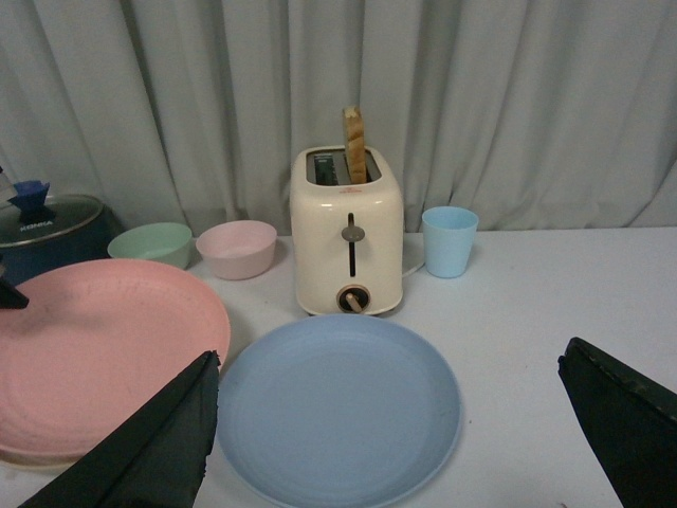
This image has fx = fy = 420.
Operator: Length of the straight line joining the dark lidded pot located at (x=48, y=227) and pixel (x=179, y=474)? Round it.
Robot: approx. 62cm
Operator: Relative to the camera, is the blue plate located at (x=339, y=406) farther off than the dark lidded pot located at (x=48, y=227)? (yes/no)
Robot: no
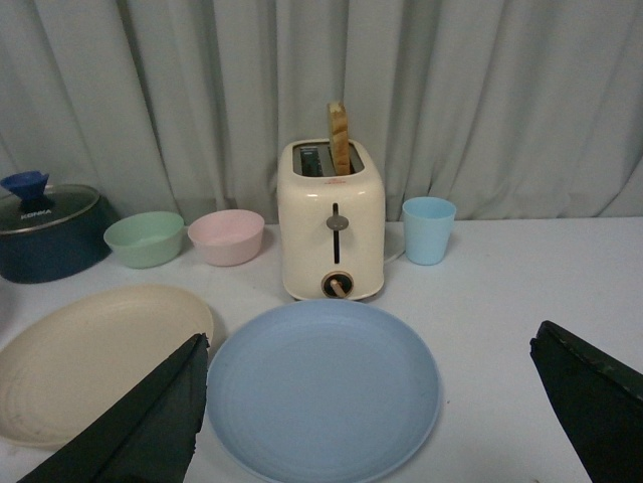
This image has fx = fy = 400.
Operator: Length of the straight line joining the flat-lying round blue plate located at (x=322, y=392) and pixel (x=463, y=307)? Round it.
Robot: approx. 23cm
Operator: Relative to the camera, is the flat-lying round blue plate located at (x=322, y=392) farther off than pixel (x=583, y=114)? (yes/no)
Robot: no
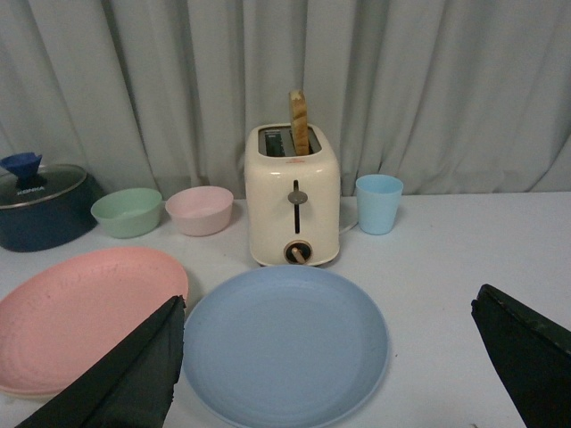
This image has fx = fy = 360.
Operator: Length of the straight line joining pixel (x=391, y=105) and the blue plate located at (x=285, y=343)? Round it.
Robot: approx. 43cm
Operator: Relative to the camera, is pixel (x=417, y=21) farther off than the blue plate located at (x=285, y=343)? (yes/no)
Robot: yes
